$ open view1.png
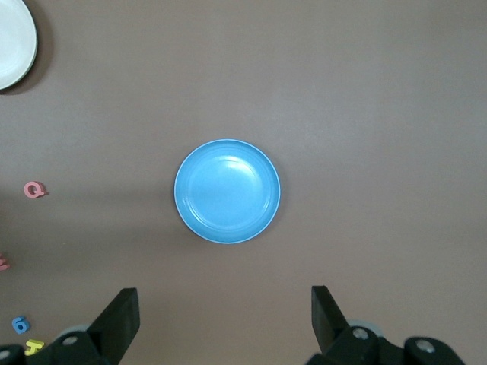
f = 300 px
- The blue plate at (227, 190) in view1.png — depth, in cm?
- Maybe 56.5 centimeters.
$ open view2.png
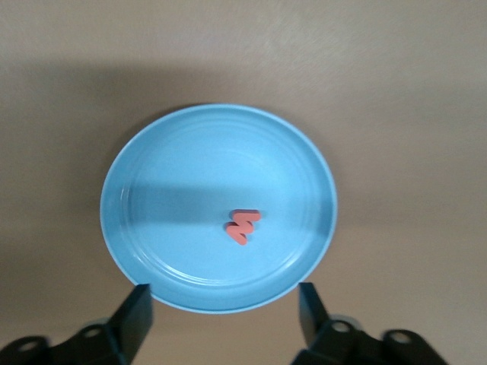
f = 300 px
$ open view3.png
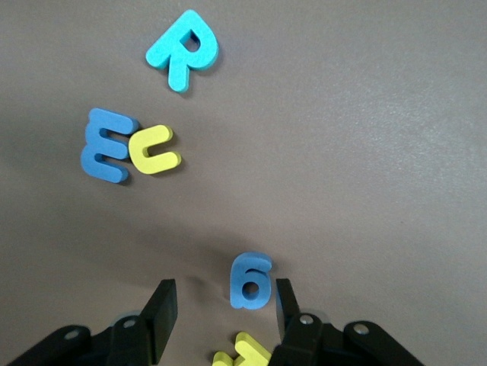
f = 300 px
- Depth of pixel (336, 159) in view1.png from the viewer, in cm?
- That's 56.7 centimeters.
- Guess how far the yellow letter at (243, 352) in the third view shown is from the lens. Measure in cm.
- Maybe 17.7 centimeters.
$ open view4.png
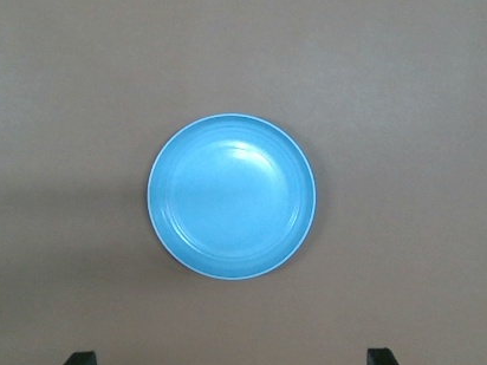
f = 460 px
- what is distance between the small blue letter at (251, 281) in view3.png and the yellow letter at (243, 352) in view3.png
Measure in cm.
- Best guess: 4.8 centimeters.
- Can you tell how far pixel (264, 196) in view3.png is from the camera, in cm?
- Its depth is about 16.5 centimeters.
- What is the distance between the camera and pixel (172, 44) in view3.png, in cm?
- Close to 14.5 centimeters.
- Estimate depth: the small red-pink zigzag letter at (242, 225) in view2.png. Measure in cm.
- Close to 26.4 centimeters.
